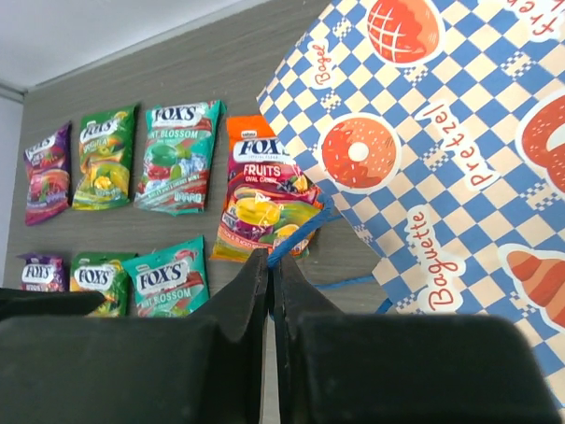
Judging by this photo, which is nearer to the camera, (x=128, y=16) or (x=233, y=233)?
(x=233, y=233)

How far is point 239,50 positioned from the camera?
0.484m

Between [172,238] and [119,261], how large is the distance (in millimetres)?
99

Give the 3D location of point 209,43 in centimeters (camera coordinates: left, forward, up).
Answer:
(10.3, 51.3, 23.7)

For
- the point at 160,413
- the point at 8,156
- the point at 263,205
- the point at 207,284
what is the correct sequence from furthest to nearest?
the point at 8,156
the point at 207,284
the point at 263,205
the point at 160,413

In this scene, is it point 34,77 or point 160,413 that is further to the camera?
point 34,77

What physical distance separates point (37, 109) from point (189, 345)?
2.895 feet

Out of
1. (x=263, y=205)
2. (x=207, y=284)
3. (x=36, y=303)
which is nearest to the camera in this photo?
(x=36, y=303)

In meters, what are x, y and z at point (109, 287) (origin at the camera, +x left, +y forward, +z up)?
(0.247, 0.517, -0.108)

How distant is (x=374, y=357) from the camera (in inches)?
1.27

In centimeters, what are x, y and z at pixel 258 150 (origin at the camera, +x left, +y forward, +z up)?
(2.7, 41.4, 6.9)

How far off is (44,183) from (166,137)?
0.303 metres

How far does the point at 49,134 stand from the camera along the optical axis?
700 millimetres

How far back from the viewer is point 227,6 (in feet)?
1.660

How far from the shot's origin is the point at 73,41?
0.609 meters

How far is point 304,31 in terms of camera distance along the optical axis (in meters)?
0.437

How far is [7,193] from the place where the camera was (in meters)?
0.763

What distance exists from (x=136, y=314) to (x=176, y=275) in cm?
11.3

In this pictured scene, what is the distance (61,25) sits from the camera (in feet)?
1.864

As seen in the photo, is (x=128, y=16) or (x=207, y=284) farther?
(x=128, y=16)

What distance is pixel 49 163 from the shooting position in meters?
0.632

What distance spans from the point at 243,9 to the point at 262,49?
0.251 feet

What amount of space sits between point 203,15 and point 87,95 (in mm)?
277
